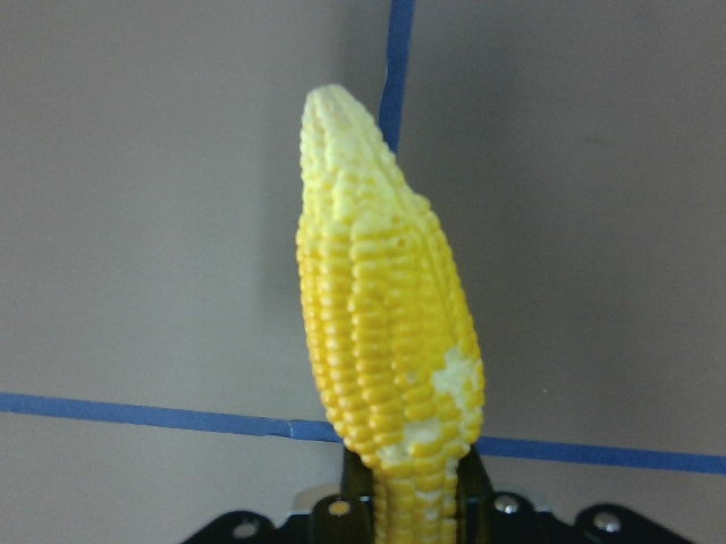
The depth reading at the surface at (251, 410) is 25.7cm.
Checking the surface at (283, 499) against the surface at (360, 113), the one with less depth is the surface at (360, 113).
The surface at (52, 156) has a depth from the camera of 23.7cm.
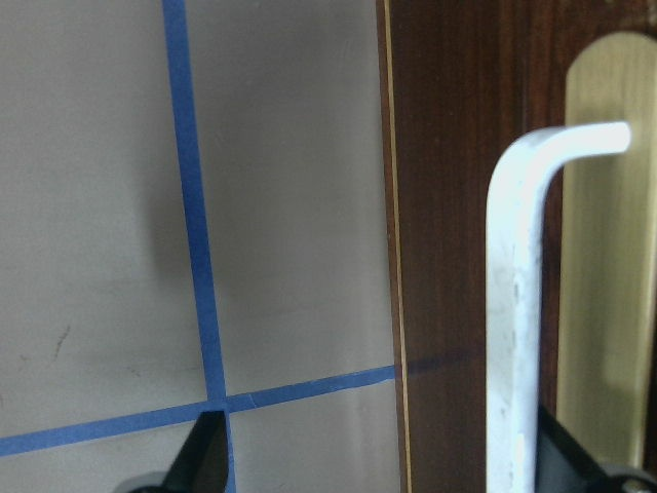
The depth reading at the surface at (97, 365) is 24.2cm.
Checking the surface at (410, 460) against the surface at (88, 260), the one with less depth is the surface at (88, 260).
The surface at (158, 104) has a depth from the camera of 22.9cm.
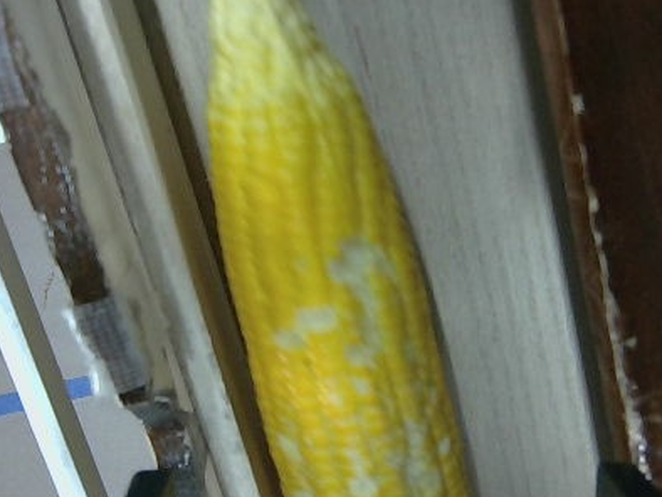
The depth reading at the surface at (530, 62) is 18.8cm.
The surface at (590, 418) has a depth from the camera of 19.7cm.
